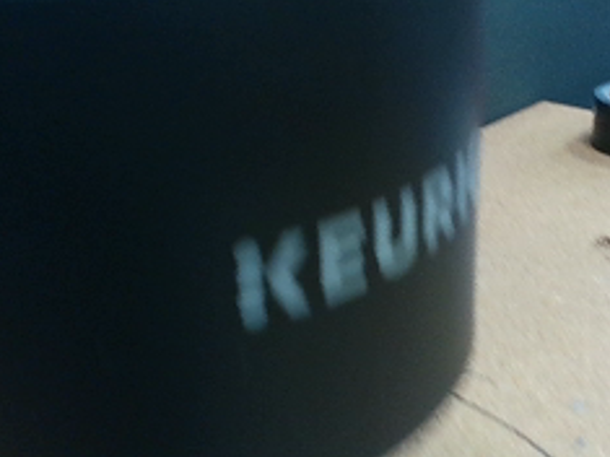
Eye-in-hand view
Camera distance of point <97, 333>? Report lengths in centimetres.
The depth is 10 centimetres.
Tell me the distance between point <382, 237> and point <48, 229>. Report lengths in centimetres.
5 centimetres or so.
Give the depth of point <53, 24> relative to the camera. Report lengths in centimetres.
8 centimetres from the camera.
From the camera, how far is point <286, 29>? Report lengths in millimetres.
Approximately 93 millimetres.
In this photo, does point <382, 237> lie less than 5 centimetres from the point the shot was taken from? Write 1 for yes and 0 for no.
0
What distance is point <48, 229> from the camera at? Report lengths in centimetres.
Roughly 9 centimetres.
